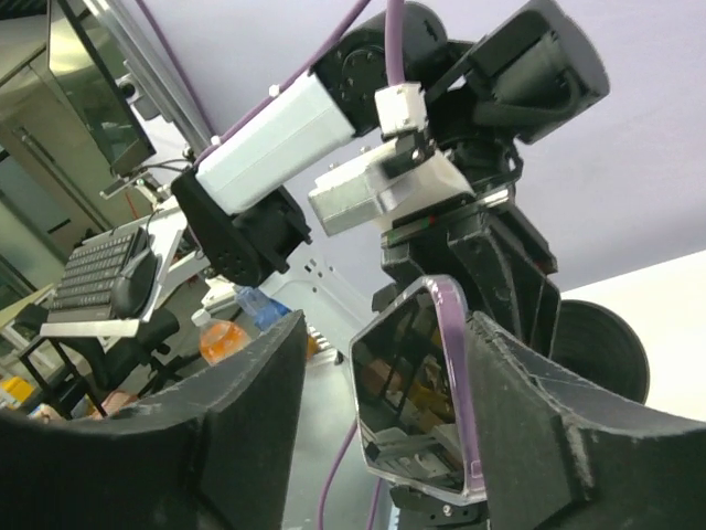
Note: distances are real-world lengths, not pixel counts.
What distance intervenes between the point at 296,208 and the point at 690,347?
0.49 meters

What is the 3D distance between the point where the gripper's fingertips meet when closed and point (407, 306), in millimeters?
22

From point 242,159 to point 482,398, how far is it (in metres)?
0.33

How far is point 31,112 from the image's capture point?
4.67 m

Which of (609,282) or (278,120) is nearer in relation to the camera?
(278,120)

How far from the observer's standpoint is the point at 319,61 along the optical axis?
1.003 ft

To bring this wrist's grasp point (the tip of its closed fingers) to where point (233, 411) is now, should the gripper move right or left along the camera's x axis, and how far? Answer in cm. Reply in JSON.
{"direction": "left", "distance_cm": 3.0}

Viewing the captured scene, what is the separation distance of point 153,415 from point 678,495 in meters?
0.07

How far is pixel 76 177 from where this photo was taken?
491.9cm

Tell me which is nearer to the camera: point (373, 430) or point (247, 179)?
point (373, 430)

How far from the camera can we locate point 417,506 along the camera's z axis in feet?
1.80

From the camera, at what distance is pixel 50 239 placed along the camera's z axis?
4.99 metres

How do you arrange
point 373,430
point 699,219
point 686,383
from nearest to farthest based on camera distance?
1. point 373,430
2. point 686,383
3. point 699,219

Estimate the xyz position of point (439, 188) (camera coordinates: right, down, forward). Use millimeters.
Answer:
(44, -39, 240)

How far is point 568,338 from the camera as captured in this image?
33.6cm

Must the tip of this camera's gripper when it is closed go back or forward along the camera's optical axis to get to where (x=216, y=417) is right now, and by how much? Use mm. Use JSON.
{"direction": "back", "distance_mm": 75}

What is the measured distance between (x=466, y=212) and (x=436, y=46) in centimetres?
12.5

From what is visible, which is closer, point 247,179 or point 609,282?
point 247,179

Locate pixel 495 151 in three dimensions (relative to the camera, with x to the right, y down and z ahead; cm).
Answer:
(8.9, -7.0, 29.1)

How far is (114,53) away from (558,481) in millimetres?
828

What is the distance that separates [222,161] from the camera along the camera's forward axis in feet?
1.34

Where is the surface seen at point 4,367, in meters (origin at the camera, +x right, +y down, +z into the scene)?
(-2.575, 0.759, 3.727)

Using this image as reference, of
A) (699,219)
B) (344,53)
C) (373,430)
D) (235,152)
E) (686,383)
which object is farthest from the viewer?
(699,219)

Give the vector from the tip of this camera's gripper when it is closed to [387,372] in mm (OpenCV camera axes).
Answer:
(3, 23, 29)

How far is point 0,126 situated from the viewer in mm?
4638

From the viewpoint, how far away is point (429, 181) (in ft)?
0.78

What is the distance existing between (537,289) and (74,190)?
5.54 meters
